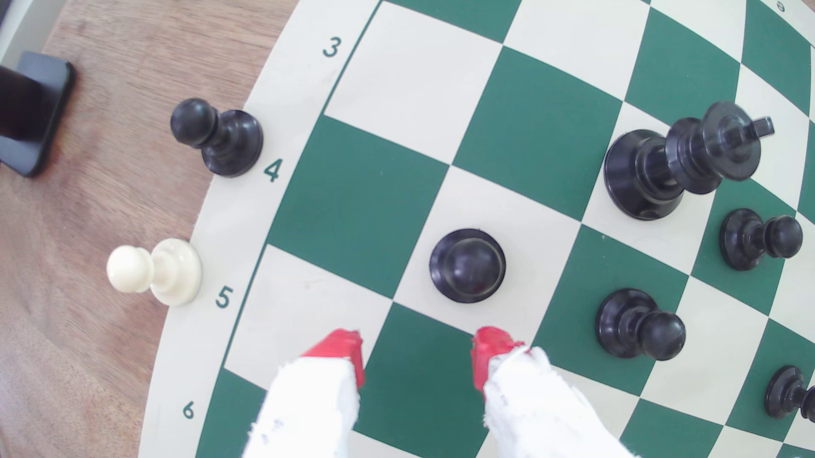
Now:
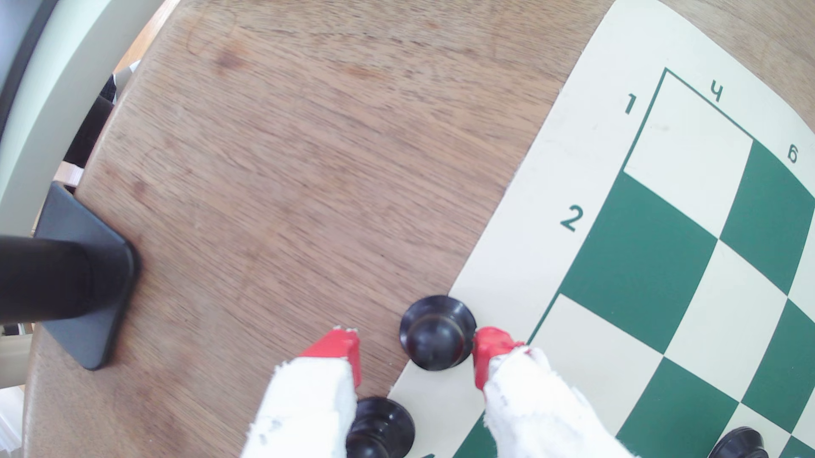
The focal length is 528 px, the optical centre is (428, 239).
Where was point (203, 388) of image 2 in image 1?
[106, 155]
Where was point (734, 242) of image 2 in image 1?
out of view
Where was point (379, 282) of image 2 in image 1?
[239, 25]
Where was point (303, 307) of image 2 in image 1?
[183, 60]
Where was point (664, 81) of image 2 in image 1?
out of view
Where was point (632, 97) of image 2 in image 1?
out of view
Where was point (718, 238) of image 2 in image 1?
out of view
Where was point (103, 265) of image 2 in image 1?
[49, 85]
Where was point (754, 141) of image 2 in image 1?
out of view
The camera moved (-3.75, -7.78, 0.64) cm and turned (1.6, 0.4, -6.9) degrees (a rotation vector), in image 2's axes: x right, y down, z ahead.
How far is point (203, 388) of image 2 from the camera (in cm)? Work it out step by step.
Same point in image 1: (106, 155)
Lens distortion: too large to triangulate
Depth ≈ 13.0 cm
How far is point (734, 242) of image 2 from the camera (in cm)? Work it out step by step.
Same point in image 1: out of view, so can't triangulate
Depth ≈ 12.9 cm
